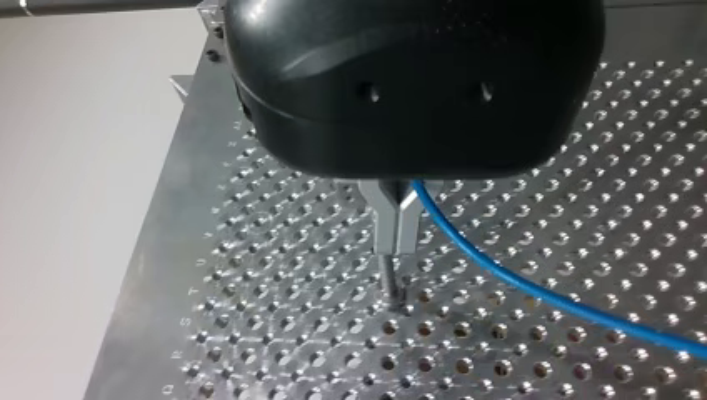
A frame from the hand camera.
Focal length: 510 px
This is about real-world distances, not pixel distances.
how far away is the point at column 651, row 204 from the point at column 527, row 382 around 13.9 centimeters
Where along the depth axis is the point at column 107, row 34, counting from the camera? around 53.3 centimeters
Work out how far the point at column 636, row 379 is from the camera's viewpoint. around 25.9 centimeters
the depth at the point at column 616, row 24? around 40.1 centimeters
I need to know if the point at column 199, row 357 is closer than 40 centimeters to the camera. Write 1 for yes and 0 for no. 1
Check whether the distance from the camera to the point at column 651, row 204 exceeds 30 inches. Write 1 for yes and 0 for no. 0
